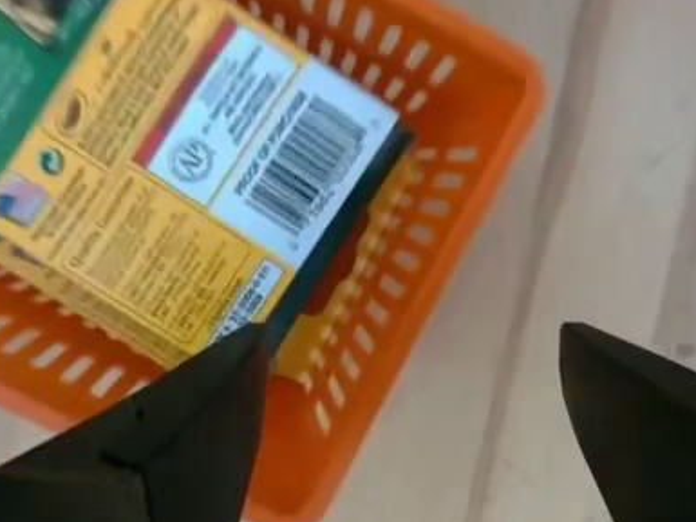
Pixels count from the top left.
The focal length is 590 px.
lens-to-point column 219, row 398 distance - 8 centimetres
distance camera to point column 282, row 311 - 13 centimetres
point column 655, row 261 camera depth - 18 centimetres
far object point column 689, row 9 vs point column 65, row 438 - Point column 689, row 9
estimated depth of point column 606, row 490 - 9 centimetres
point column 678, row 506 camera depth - 7 centimetres
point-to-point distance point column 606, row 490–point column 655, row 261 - 12 centimetres
